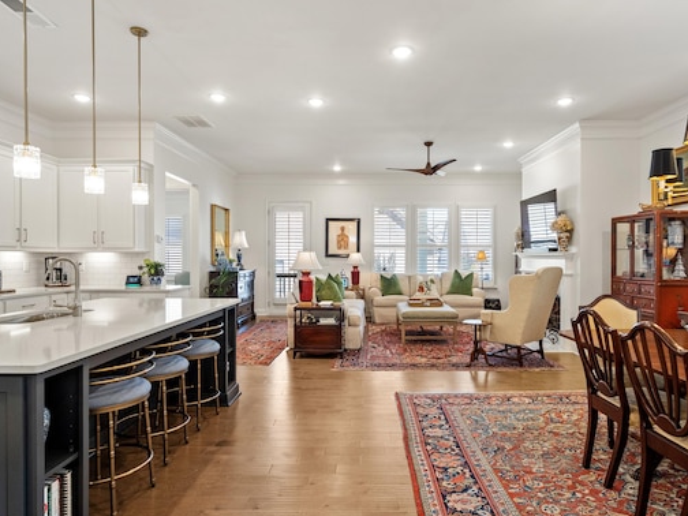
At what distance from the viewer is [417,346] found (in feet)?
20.1

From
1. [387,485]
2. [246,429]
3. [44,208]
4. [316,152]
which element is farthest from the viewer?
[316,152]

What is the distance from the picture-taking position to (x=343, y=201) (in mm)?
9245

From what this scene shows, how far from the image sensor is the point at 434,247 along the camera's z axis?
914 centimetres

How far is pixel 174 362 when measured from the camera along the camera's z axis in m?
2.89

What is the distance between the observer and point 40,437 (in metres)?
1.64

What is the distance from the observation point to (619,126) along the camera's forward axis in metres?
5.46

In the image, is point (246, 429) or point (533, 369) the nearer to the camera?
point (246, 429)

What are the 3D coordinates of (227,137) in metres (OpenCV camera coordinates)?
(-1.68, -1.75, 6.38)

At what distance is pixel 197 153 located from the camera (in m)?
7.12

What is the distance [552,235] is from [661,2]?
13.0ft

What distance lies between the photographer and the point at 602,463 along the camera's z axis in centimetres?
261

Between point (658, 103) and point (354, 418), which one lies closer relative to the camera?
point (354, 418)

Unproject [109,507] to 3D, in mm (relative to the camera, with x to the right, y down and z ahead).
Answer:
(-1190, 1271, 2267)

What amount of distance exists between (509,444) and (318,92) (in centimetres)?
369

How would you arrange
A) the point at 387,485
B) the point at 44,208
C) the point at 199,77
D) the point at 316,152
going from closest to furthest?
the point at 387,485
the point at 199,77
the point at 44,208
the point at 316,152

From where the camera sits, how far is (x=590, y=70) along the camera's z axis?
12.9ft

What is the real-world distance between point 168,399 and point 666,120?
20.1ft

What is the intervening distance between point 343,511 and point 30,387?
1.50 meters

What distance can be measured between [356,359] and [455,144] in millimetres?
3639

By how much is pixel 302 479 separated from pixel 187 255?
817cm

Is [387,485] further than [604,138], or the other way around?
[604,138]

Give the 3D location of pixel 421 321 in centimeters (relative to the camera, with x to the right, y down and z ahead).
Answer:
(112, 91, 622)
